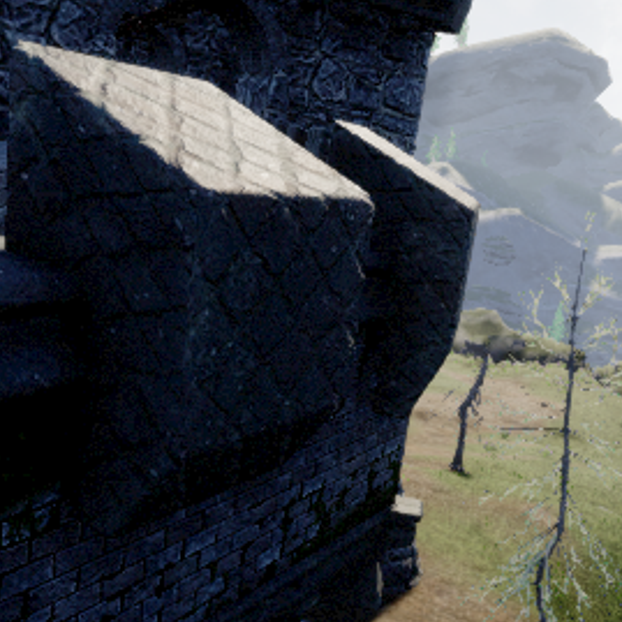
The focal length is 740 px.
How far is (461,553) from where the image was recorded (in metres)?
18.7

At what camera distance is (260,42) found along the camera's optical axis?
48.2 feet

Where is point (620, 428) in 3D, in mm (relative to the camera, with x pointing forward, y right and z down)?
(41242, 18222, 6941)

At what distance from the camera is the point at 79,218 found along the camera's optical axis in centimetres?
375

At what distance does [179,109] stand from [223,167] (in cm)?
71

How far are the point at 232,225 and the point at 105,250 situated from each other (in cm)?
68

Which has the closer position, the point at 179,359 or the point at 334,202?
the point at 179,359

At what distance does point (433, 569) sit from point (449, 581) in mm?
601

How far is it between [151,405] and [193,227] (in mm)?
885

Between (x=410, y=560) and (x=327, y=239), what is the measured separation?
48.2 ft

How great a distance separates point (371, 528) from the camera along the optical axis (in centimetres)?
680

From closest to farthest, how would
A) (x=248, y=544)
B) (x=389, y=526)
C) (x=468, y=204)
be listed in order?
(x=248, y=544)
(x=468, y=204)
(x=389, y=526)

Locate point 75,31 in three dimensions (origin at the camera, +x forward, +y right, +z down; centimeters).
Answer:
(1321, -386, -467)

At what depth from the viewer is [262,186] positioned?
11.8 feet

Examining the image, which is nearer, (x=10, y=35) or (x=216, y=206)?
(x=216, y=206)

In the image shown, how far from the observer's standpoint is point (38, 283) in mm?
3636

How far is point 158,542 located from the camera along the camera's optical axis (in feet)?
15.2

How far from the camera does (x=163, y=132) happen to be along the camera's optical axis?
3.65 metres

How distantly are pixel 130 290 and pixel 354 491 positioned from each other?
142 inches

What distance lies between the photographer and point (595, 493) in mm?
27053

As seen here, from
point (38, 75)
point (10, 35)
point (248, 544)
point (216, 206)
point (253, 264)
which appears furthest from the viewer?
point (10, 35)

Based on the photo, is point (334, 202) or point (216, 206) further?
point (334, 202)

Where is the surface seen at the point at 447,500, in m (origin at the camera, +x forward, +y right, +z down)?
(21.88, 4.18, 5.76)
